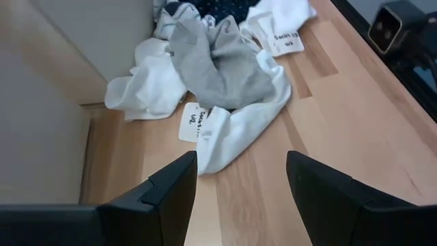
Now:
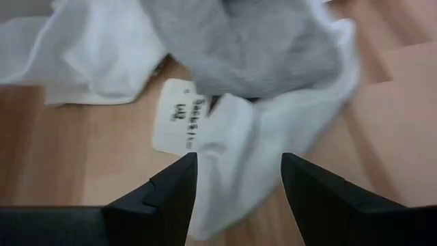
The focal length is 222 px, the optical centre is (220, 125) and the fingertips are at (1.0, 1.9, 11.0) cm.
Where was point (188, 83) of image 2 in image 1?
[197, 104]
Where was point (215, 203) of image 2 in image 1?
[208, 158]
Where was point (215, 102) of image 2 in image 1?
[210, 111]
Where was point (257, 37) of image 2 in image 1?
[232, 78]
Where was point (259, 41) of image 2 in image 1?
[233, 80]
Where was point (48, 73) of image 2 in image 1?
[129, 103]
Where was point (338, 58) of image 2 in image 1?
[274, 85]
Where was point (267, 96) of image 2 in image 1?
[237, 108]
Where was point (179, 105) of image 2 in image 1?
[193, 115]
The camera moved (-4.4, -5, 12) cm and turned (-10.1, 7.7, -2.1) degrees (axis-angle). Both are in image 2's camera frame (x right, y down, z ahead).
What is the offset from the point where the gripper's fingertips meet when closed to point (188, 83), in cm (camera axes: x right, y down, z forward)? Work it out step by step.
Match in image 1: (197, 104)
Lens distortion: small
Corrected for the turn = (197, 104) rotated by (10.1, -7.7, 2.1) degrees = (166, 61)
Shift in x = 166 - 188 = -22 px
Pixels from centre = 166 - 220 = -54 px
Depth = (focal length * move right - pixels from centre * move ahead) / shift = (222 * (-4.4) - (-54) * 12) / (-22) = (-976.8 - (-648)) / (-22) = -328.8 / (-22) = 14.9 cm
Right of the camera = (x - centre x) * depth / focal length = (188 - 220) * 14.9 / 222 = -2.1 cm
Down from the camera = (y - centre y) * depth / focal length = (83 - 125) * 14.9 / 222 = -2.8 cm
Offset = (right, down, depth) - fingertips = (-2.1, -2.8, 14.9) - (1.0, 1.9, 11.0) = (-3.1, -4.7, 3.9) cm
Between the fingers? no
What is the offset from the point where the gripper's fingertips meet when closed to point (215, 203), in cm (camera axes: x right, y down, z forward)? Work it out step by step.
Match in image 1: (208, 158)
Lens distortion: small
Corrected for the turn = (208, 158) rotated by (10.1, -7.7, 2.1) degrees = (177, 118)
Shift in y = 118 - 203 = -85 px
Pixels from centre = 118 - 125 = -7 px
Depth = (focal length * move down - pixels from centre * move ahead) / shift = (222 * (-5) - (-7) * 12) / (-85) = (-1110 - (-84)) / (-85) = -1026 / (-85) = 12.1 cm
Right of the camera = (x - centre x) * depth / focal length = (215 - 220) * 12.1 / 222 = -0.3 cm
Down from the camera = (y - centre y) * depth / focal length = (203 - 125) * 12.1 / 222 = 4.3 cm
Offset = (right, down, depth) - fingertips = (-0.3, 4.3, 12.1) - (1.0, 1.9, 11.0) = (-1.3, 2.4, 1.1) cm
Between the fingers? no
